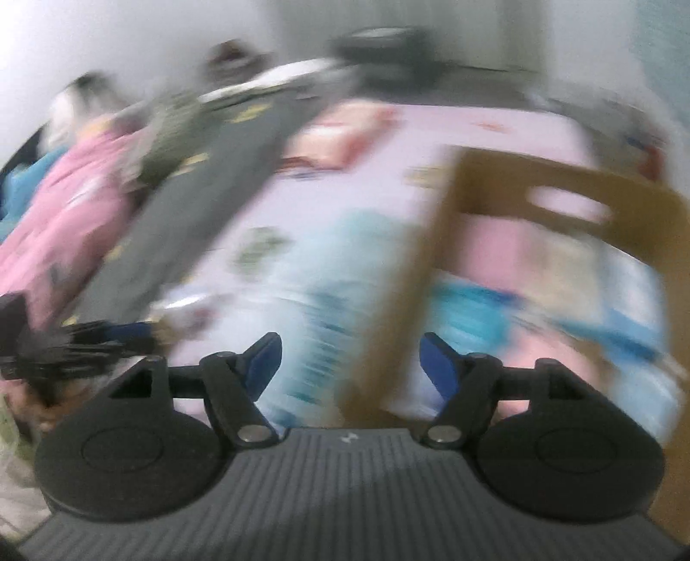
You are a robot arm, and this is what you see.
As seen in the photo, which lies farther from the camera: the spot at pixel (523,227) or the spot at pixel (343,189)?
The spot at pixel (343,189) lies farther out.
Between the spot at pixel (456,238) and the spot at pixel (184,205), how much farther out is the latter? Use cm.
About 13.1cm.
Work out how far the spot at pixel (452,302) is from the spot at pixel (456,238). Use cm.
It comes to 8.6cm.
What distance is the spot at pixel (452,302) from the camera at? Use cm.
About 26.6cm.
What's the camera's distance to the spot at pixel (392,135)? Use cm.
Estimated at 51.5cm.
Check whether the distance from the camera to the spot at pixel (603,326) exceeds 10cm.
Yes.
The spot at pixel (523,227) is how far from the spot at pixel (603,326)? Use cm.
Approximately 13.6cm.
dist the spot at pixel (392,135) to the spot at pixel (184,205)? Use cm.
It's about 36.0cm.
